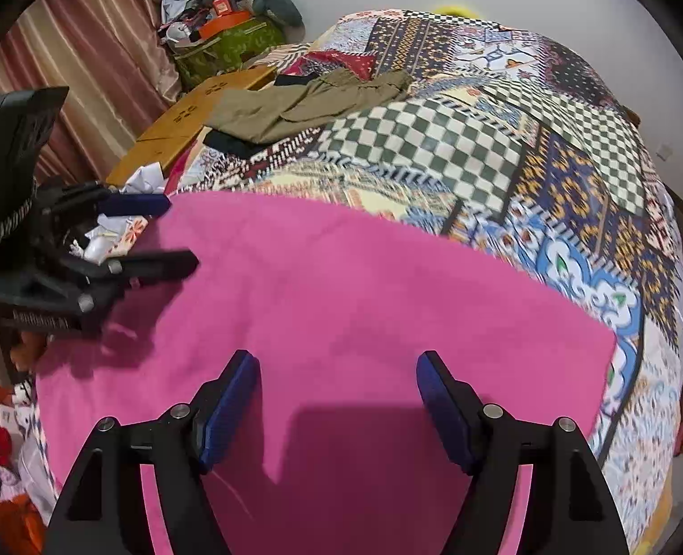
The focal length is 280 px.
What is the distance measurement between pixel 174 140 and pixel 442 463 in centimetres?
72.3

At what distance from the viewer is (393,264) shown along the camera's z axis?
12.8 cm

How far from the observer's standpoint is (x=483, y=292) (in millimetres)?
120

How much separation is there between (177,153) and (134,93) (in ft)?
4.113

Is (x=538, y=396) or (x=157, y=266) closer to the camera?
(x=538, y=396)

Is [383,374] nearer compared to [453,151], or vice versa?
[383,374]

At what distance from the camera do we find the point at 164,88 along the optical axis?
1.138 metres

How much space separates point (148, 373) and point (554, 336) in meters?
0.208

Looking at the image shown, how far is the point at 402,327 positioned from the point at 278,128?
1.155ft

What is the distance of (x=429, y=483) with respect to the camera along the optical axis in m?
0.083

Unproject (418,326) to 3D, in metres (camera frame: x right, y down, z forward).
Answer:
(0.032, 0.020, 0.113)

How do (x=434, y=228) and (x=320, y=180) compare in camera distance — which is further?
(x=320, y=180)

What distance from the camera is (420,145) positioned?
8.72 inches

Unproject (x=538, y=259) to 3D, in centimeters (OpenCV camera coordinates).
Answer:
(16.2, -1.6, 18.6)

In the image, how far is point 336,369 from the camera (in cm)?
10.8

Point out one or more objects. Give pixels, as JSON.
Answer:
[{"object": "striped curtain", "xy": [87, 66]}, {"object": "green bag", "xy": [226, 48]}]

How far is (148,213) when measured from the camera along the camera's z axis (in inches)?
6.55

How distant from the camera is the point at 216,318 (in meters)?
0.124
